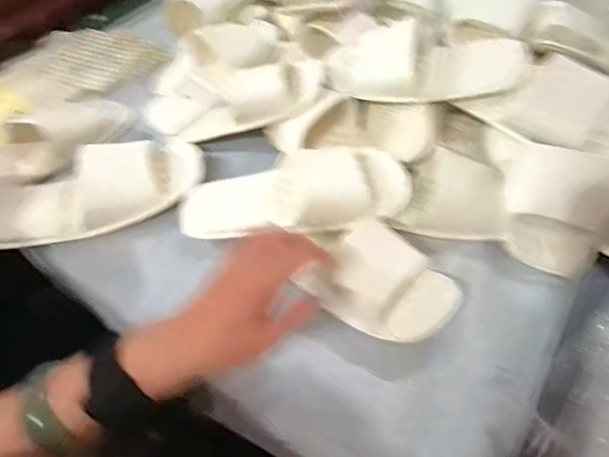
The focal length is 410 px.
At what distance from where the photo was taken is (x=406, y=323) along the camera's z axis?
368 mm

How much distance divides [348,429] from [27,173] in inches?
20.77

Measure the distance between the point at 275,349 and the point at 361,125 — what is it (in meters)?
0.308

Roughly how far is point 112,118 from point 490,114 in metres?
0.524

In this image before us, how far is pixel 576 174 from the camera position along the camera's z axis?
41.3 cm

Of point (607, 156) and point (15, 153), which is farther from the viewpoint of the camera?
point (15, 153)

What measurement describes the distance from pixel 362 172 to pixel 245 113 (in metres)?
0.196

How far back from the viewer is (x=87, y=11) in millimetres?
910

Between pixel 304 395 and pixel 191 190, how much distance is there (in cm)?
27.4

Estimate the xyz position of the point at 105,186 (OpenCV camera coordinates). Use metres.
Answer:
(-0.245, -0.051, 0.500)

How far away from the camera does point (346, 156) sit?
1.504ft

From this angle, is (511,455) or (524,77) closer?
(511,455)

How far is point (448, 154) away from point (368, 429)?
0.311 meters

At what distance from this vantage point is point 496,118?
467 mm

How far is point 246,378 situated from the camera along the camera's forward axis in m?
0.366

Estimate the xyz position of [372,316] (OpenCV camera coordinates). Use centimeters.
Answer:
(6.1, 7.9, 36.5)

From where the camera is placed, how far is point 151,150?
0.531 meters

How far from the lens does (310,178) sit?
45.5cm

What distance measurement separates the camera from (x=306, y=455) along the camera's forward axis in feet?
1.130

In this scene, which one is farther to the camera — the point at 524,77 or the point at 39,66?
the point at 39,66

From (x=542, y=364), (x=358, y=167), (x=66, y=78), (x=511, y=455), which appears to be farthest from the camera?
(x=66, y=78)

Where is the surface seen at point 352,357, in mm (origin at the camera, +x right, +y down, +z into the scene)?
(45, 121, 381)

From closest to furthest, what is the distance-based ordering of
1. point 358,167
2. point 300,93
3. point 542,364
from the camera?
point 542,364 < point 358,167 < point 300,93
